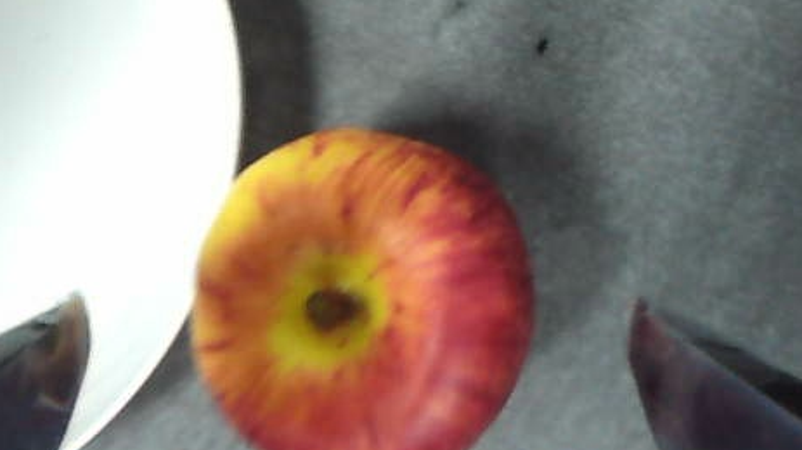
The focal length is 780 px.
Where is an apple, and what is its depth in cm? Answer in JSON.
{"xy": [362, 310], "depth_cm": 14.4}
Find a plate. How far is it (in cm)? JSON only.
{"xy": [21, 92], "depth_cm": 22.6}
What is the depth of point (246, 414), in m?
0.147
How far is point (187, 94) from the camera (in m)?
0.206
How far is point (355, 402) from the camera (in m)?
0.140
